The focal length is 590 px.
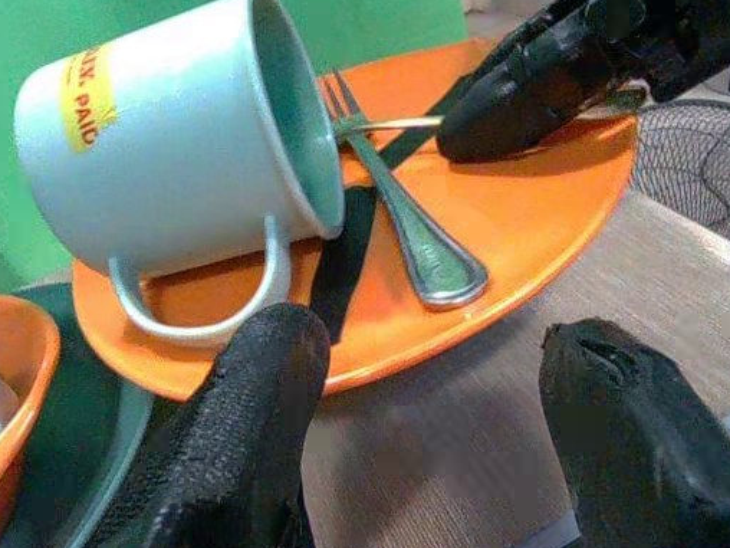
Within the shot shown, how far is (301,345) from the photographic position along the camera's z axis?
8.6cm

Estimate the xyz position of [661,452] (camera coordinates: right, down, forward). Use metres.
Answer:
(0.032, 0.019, 0.061)

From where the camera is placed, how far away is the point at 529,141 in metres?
0.194

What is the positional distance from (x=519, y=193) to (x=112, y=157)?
0.395ft

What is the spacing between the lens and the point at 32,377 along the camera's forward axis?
0.727 feet

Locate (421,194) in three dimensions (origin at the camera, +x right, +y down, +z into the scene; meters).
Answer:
(0.020, -0.028, 0.208)

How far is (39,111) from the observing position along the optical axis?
0.168 meters

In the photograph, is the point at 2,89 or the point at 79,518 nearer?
the point at 79,518

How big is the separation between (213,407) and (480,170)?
6.23 inches

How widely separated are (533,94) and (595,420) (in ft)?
0.414

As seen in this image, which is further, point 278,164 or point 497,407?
point 497,407

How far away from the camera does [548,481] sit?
7.12 inches

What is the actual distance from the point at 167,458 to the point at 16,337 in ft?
0.681

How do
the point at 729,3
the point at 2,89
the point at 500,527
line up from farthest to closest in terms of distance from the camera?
the point at 2,89 → the point at 500,527 → the point at 729,3

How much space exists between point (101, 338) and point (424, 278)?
3.94 inches

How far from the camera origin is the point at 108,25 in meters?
0.343

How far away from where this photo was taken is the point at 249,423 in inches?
2.58

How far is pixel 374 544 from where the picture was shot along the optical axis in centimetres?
18.4

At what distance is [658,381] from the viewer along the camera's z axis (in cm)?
7.1

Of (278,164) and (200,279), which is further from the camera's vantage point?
(200,279)

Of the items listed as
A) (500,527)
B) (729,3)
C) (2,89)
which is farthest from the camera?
(2,89)

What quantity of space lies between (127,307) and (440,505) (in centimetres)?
11.4

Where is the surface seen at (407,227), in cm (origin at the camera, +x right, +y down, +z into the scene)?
(1.3, -1.4, 18.1)
